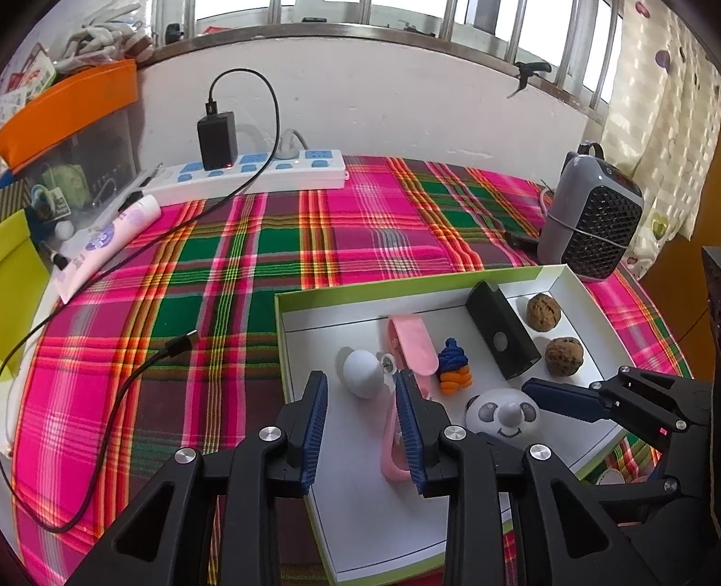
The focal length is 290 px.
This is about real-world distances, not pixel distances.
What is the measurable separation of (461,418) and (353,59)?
1.576 ft

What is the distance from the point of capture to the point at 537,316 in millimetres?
188

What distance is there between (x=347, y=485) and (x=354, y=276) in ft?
0.477

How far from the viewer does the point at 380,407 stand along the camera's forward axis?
147 millimetres

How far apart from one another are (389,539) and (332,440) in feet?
0.198

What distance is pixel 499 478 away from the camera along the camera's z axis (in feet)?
0.197

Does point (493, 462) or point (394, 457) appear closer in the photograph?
point (493, 462)

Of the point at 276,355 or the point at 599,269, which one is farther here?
the point at 599,269

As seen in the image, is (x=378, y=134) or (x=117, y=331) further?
(x=378, y=134)

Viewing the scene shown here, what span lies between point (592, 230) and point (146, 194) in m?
0.482

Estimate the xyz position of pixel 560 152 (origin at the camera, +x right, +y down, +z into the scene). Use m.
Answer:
(0.452, -0.327, 0.476)

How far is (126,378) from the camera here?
13.5 cm

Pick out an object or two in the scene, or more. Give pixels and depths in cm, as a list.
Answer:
- power strip (268, 172): 28.7 cm
- tablecloth (315, 250): 23.3 cm

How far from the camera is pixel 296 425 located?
8.1cm

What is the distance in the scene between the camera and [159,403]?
130 millimetres

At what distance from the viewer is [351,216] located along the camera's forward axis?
0.277 meters

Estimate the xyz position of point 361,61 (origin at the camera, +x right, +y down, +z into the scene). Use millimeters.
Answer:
(2, -363, 341)

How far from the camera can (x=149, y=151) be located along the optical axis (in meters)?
0.359
